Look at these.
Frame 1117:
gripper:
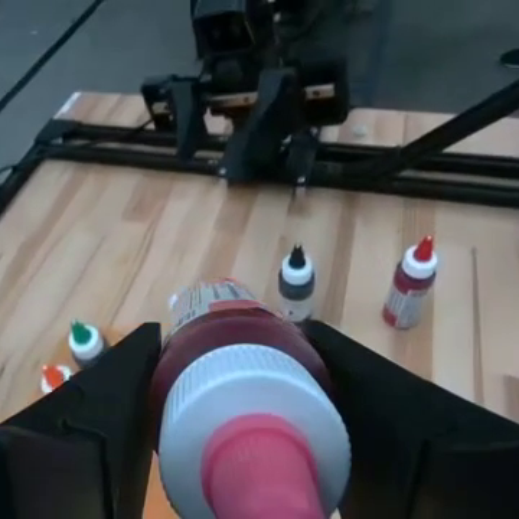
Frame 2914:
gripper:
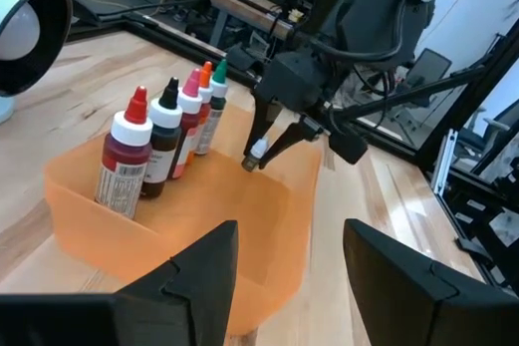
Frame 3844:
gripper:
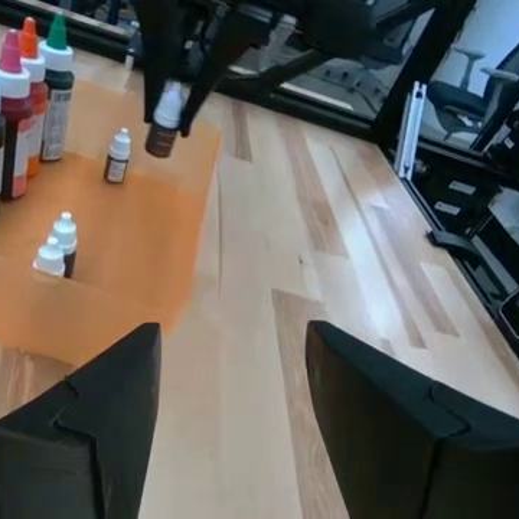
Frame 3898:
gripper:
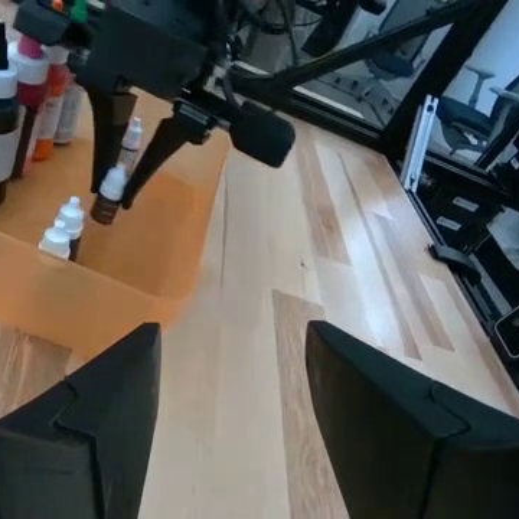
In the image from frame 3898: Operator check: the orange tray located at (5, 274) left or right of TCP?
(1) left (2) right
1
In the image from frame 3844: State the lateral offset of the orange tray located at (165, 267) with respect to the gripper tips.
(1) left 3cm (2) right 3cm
1
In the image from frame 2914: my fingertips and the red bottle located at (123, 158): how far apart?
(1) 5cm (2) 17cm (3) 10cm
2
